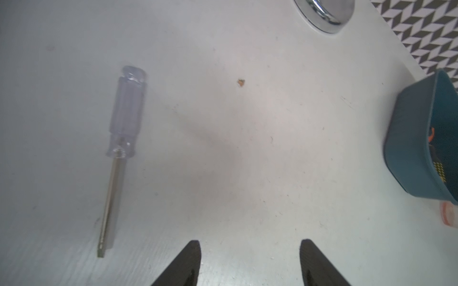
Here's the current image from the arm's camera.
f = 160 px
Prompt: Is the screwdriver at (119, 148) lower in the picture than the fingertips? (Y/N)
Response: N

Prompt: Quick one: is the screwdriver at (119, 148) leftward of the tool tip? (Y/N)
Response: Y

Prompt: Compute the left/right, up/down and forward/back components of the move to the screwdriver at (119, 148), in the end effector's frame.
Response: 10.7 centimeters to the left, 2.5 centimeters up and 6.5 centimeters forward

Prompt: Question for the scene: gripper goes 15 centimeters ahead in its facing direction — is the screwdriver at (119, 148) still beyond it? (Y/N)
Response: N

